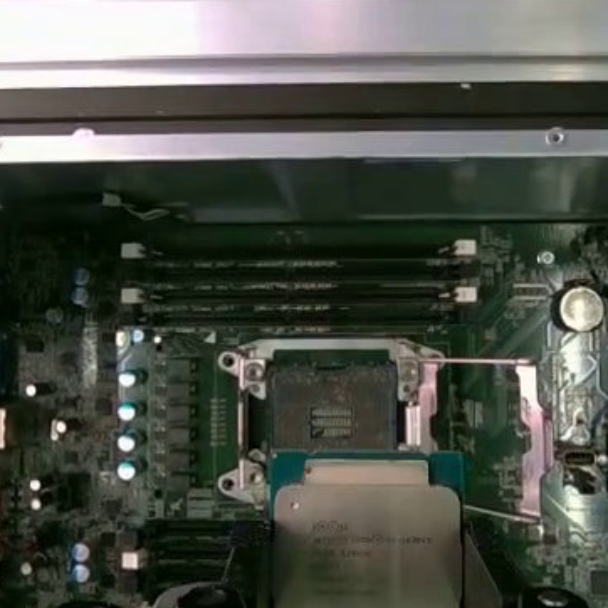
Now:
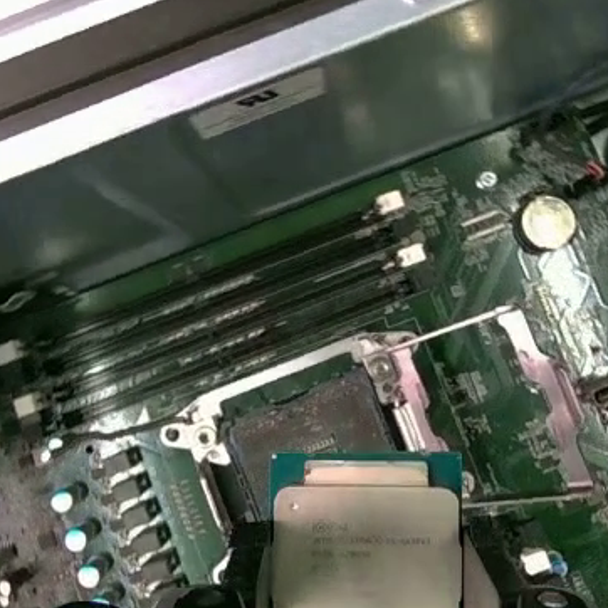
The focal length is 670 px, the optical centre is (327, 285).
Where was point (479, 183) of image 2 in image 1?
[539, 258]
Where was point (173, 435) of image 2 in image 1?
[229, 362]
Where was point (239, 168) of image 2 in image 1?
[370, 185]
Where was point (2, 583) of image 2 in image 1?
[59, 423]
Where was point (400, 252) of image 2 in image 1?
[458, 289]
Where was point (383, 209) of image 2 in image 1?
[457, 250]
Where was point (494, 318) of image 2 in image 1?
[512, 365]
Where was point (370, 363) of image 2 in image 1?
[401, 364]
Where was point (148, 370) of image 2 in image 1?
[228, 304]
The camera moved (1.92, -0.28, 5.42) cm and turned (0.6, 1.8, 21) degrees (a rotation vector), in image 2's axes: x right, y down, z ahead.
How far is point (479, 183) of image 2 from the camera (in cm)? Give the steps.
Same point in image 1: (539, 258)
Lens distortion: small
With the camera's turn undone = (539, 258) rotated by (-0.6, -1.8, -21) degrees = (494, 195)
Shift in x = 494 - 479 = 15 px
Pixels from centre = 494 - 327 = 167 px
Depth = (focal length * move right - pixels from centre * move ahead) / shift = (670 * 1.92 - 167 * 5.42) / 15 = (1286.4 - 905.14) / 15 = 381.26 / 15 = 25.4 cm
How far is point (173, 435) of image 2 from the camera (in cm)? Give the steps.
Same point in image 1: (229, 362)
Lens distortion: small
With the camera's turn undone = (229, 362) rotated by (-0.6, -1.8, -21) degrees = (243, 403)
Shift in x = 243 - 173 = 70 px
Pixels from centre = 243 - 327 = -84 px
Depth = (focal length * move right - pixels from centre * move ahead) / shift = (670 * 1.92 - (-84) * 5.42) / 70 = (1286.4 - (-455.28)) / 70 = 1741.68 / 70 = 24.9 cm
